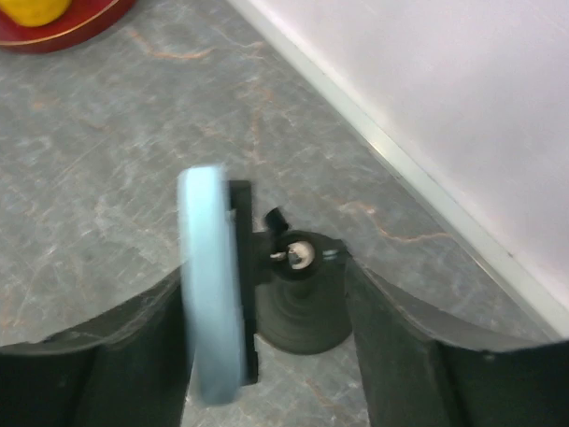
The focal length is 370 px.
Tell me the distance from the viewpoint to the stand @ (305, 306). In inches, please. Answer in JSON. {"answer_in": 12.8}
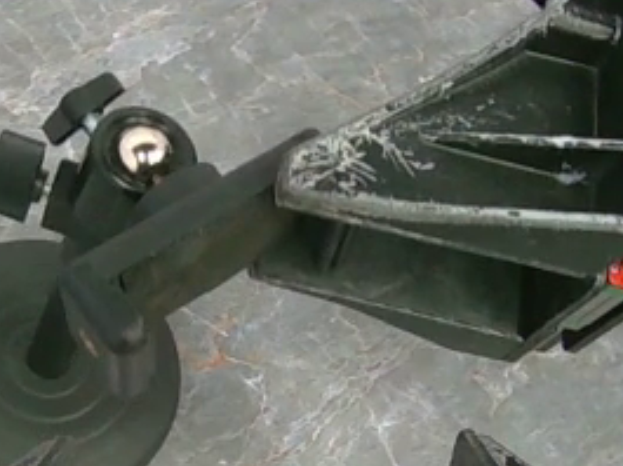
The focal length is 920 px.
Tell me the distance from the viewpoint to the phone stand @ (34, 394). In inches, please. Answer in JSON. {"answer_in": 13.7}
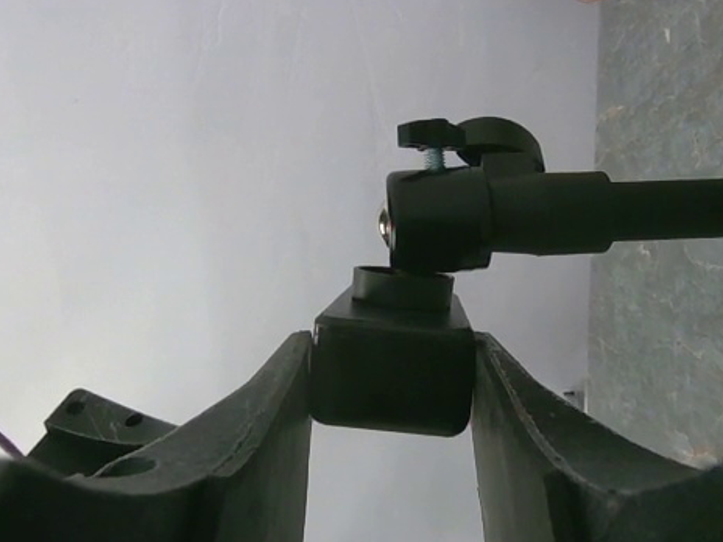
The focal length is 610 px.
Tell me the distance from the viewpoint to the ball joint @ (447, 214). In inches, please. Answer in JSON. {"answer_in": 5.6}
